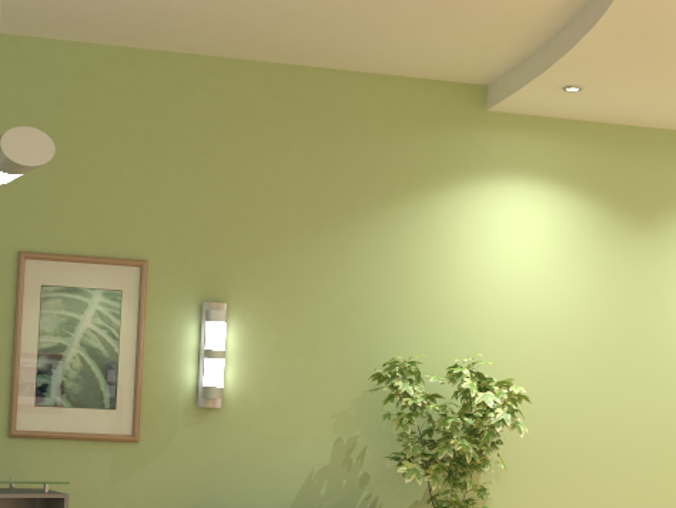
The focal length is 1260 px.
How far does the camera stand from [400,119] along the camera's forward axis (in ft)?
24.3

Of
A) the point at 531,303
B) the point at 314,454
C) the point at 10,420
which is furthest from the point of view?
the point at 531,303

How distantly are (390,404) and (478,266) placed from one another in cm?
97

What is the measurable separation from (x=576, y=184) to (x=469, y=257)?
0.81 metres

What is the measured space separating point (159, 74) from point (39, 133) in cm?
316

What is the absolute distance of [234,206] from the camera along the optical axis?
23.3ft

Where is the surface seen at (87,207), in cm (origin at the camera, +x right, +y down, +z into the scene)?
(-136, -25, 687)

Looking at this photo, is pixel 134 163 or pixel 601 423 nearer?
pixel 134 163

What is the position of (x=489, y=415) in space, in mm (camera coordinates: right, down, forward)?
(812, 868, 6780)

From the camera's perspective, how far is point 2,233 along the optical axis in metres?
6.73

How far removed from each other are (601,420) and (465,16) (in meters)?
2.62

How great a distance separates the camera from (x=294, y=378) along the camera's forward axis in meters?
7.07

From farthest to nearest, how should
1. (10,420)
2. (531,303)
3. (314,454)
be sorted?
(531,303) > (314,454) > (10,420)

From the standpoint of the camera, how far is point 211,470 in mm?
6883

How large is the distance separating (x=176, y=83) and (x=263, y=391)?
1.78 m

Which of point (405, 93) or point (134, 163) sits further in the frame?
point (405, 93)

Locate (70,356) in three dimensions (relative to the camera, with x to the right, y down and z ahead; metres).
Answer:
(-1.44, 0.55, 6.75)

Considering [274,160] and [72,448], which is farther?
[274,160]

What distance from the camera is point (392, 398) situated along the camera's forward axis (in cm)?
679

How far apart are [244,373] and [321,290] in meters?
0.65

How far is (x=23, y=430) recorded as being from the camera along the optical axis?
6632mm

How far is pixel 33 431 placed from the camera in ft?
21.8

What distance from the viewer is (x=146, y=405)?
6.83m
